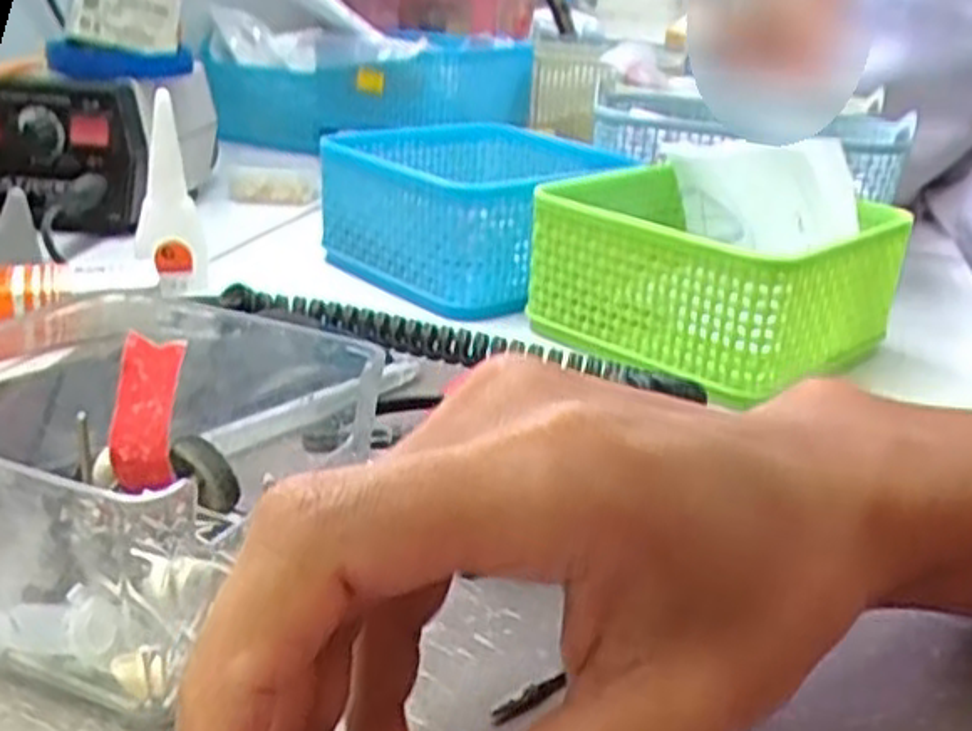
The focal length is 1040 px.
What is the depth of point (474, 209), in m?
0.518
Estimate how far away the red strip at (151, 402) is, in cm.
28.6
